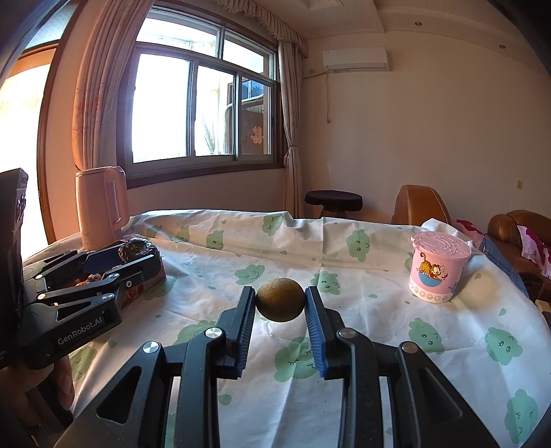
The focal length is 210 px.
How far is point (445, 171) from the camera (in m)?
1.652
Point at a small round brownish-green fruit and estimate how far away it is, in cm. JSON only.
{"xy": [280, 299], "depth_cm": 10.9}
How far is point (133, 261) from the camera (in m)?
0.136
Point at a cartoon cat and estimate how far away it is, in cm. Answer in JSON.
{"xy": [437, 269], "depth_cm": 22.6}
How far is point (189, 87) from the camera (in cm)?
123.9
